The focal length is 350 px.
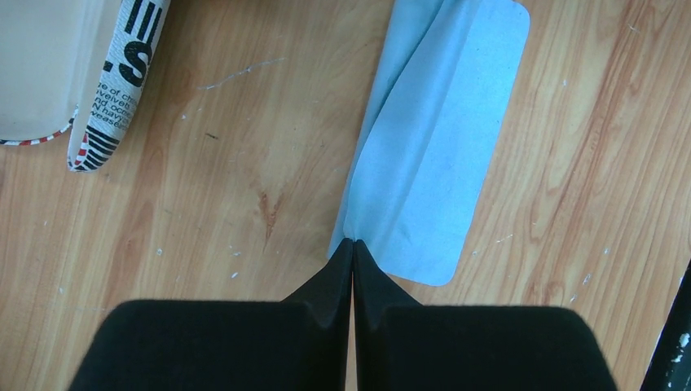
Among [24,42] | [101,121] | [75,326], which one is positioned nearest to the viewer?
[101,121]

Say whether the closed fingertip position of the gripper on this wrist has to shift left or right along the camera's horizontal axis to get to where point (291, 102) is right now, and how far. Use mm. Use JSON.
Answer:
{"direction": "left", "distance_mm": 29}

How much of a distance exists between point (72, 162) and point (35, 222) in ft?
0.255

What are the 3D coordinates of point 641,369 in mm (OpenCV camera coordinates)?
(144, 84, 173)

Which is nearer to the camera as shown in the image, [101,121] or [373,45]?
[101,121]

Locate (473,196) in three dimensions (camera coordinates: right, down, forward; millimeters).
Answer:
(59, -1, 170)

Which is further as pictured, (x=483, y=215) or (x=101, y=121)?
(x=483, y=215)

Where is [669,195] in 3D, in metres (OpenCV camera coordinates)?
(0.153, -0.002, 0.167)

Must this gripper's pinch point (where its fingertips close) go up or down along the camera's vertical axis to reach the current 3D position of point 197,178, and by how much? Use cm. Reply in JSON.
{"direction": "up", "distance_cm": 2.9}

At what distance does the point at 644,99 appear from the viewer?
165mm

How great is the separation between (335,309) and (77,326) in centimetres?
18.0

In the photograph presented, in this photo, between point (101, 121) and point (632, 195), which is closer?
point (101, 121)

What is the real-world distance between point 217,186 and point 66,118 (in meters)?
0.077

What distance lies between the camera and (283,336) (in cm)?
3.2

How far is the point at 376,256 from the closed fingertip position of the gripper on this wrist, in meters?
0.028

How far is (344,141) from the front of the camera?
6.74 inches

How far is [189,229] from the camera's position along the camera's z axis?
0.176 metres

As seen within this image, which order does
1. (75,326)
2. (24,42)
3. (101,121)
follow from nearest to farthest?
(101,121) < (24,42) < (75,326)

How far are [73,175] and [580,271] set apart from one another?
0.846 ft

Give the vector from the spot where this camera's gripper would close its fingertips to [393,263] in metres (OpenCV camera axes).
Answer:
(0.021, 0.013, 0.024)

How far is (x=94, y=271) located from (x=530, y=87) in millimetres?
237

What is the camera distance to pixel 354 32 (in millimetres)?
168

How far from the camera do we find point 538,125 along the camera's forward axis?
0.550 feet

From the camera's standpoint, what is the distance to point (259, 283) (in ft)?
0.580

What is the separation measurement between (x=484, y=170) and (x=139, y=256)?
0.583 ft

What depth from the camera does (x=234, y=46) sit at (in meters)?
0.170

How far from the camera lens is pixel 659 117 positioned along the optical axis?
6.52 inches
